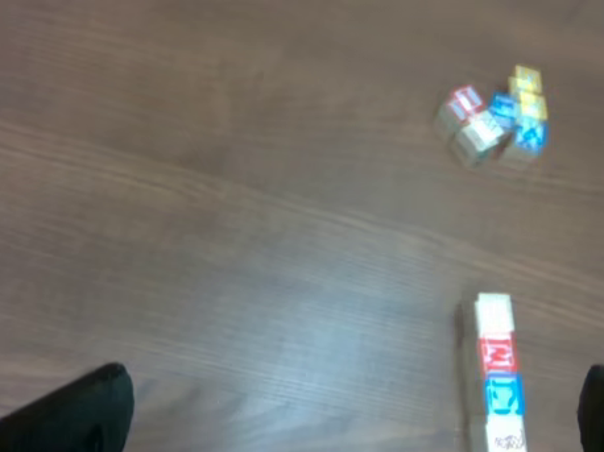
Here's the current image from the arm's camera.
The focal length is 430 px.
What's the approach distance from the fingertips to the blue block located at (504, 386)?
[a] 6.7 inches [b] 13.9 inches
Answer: [a] 6.7 inches
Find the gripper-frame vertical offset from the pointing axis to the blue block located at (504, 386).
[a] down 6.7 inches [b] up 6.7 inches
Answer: [a] down 6.7 inches
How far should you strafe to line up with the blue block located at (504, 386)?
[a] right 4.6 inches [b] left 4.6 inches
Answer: [a] right 4.6 inches
